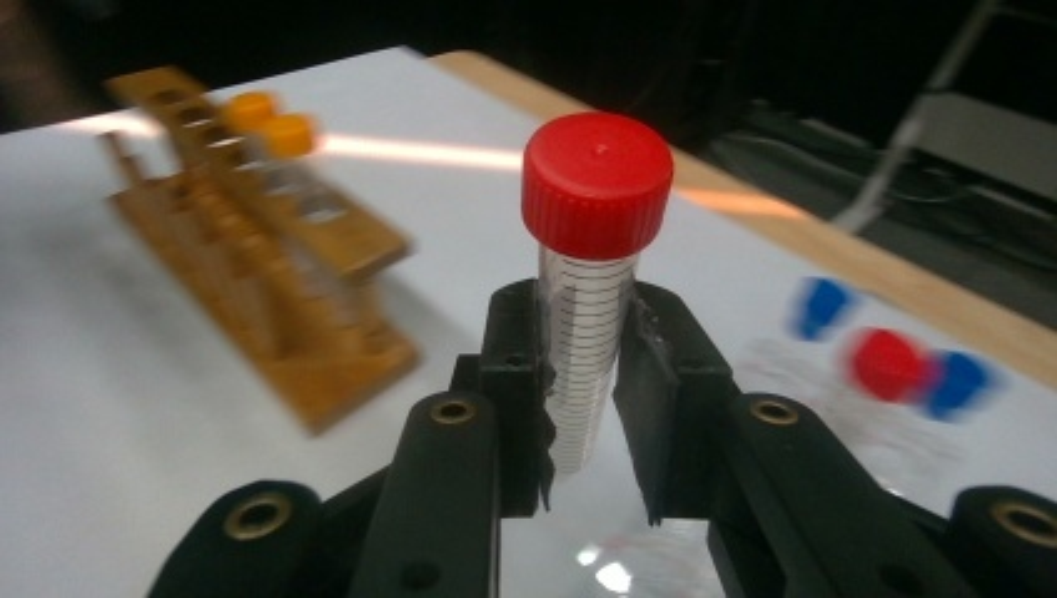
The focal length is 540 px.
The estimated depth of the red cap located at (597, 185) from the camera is 5.8 cm.
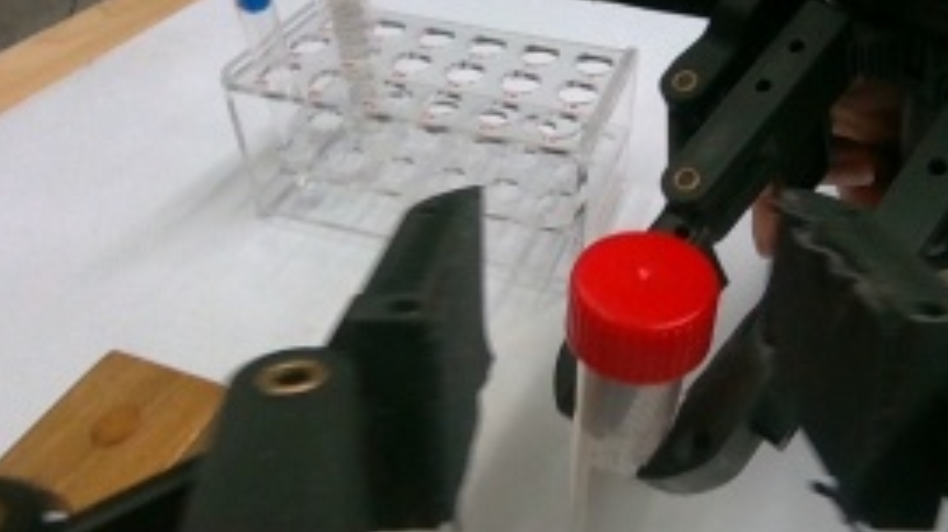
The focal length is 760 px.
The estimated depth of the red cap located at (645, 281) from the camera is 10.6 cm.
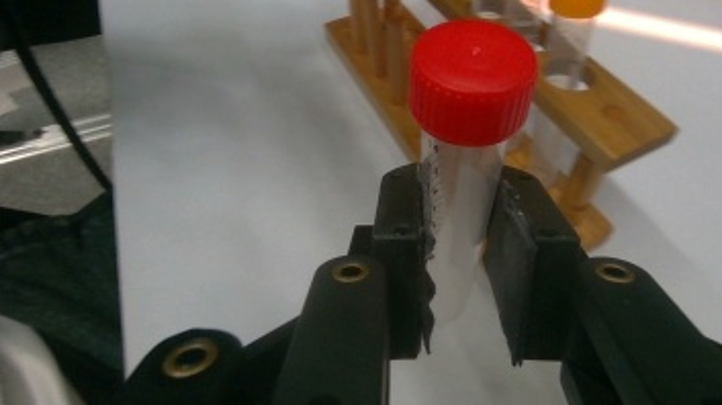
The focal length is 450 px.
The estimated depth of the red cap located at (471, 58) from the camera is 6.0 cm.
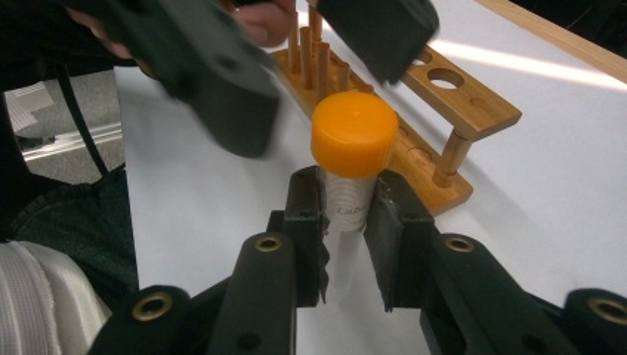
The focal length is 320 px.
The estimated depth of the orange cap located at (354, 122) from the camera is 6.3 cm.
